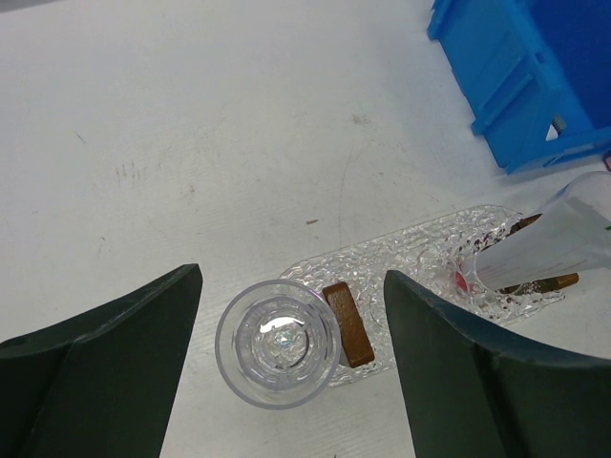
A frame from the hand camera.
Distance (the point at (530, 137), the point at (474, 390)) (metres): 0.336
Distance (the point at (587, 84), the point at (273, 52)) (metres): 0.352
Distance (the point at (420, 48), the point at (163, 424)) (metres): 0.465
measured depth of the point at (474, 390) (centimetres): 6.9
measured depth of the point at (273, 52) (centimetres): 42.8
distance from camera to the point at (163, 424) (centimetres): 11.5
